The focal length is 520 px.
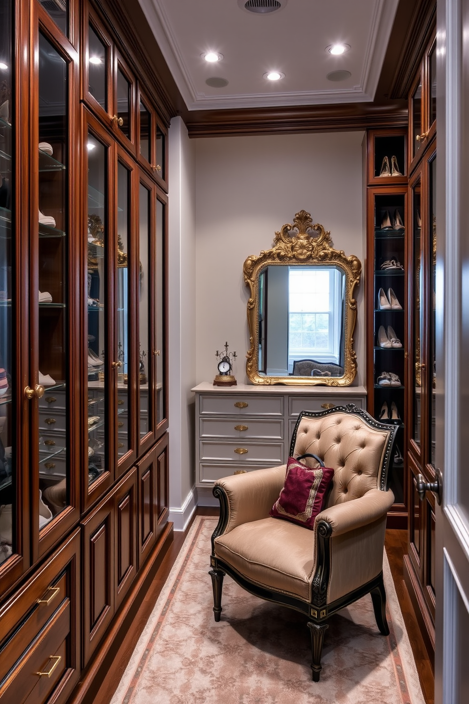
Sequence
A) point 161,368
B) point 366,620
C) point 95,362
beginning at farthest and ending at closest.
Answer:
point 161,368 > point 366,620 > point 95,362

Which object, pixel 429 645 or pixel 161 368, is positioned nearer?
pixel 429 645

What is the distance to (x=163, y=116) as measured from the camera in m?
3.17

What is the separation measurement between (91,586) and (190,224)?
2.70 m

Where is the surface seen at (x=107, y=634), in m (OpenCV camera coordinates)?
(-0.53, 1.17, 2.14)

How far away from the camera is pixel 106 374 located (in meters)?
2.16

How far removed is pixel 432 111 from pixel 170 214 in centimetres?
172

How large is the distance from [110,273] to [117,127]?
2.15 feet

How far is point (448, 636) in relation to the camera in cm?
108

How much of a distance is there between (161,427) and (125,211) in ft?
4.35

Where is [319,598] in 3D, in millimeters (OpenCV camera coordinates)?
(331, 956, 2004)

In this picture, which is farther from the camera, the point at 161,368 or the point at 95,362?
the point at 161,368

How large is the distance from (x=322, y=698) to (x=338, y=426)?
1133mm

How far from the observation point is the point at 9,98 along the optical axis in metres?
1.34

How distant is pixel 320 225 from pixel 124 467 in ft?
8.28

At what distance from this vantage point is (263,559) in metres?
2.16

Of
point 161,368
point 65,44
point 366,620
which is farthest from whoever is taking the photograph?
point 161,368

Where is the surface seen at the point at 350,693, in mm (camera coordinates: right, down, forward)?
(441, 1296, 1964)

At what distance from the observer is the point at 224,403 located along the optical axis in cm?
379

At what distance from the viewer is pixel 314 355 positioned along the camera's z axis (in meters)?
4.05

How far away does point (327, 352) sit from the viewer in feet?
13.3

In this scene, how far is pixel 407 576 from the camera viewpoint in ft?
9.00

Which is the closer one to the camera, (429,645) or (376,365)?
(429,645)
